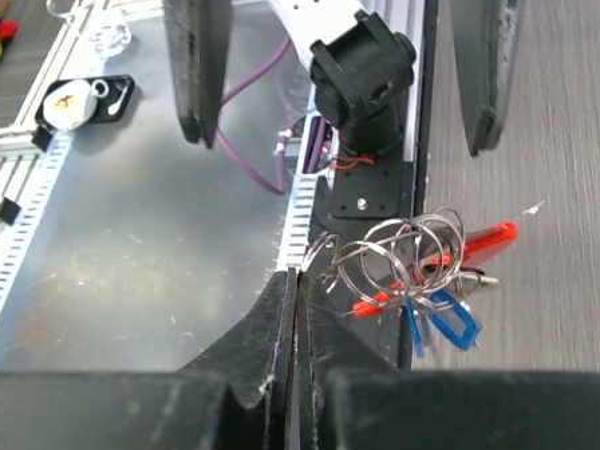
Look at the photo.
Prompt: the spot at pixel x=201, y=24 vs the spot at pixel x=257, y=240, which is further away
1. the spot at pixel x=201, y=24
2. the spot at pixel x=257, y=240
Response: 2

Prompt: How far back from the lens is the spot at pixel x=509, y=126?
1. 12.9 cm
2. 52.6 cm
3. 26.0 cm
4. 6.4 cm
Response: 2

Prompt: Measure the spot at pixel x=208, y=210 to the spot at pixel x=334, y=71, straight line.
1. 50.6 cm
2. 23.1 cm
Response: 2

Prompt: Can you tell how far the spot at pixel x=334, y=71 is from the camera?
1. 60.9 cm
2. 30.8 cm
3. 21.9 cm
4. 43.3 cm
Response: 4

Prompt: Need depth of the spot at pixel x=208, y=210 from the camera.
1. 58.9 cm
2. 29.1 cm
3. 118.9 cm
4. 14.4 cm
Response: 1

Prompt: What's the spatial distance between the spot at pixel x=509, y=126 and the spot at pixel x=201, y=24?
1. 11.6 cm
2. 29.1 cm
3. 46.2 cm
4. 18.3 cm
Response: 3

